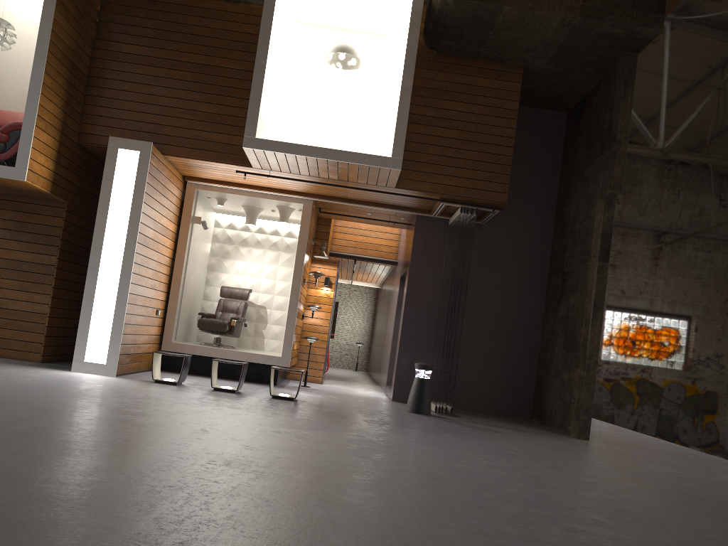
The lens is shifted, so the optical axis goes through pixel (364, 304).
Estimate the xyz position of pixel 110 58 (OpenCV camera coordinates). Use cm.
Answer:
(-353, -343, 878)

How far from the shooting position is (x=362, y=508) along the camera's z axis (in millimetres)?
3281

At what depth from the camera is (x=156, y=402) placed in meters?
6.20

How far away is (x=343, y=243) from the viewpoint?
13.2 meters

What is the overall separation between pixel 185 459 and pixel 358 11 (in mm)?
7539

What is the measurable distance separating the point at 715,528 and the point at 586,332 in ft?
15.0

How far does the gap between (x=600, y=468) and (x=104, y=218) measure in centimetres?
658

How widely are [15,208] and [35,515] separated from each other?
733 cm

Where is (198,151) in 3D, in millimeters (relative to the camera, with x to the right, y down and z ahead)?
(-2298, -2132, 8753)

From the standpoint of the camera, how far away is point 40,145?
25.3ft

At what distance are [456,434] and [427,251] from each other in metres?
3.99

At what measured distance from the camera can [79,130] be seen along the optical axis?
28.5ft

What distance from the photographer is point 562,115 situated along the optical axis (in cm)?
1041

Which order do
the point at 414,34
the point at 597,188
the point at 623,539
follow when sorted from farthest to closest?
1. the point at 597,188
2. the point at 414,34
3. the point at 623,539

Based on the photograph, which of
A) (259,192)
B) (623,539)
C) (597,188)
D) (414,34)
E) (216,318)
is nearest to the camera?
(623,539)

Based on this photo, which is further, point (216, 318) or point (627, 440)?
point (216, 318)

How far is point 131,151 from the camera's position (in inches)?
324

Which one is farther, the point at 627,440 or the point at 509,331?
the point at 509,331

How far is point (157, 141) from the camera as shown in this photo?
874 cm

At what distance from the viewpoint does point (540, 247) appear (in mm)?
10274

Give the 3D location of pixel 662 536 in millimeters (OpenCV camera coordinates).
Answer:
(1686, 1311, 3560)

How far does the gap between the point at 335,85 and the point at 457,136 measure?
216cm
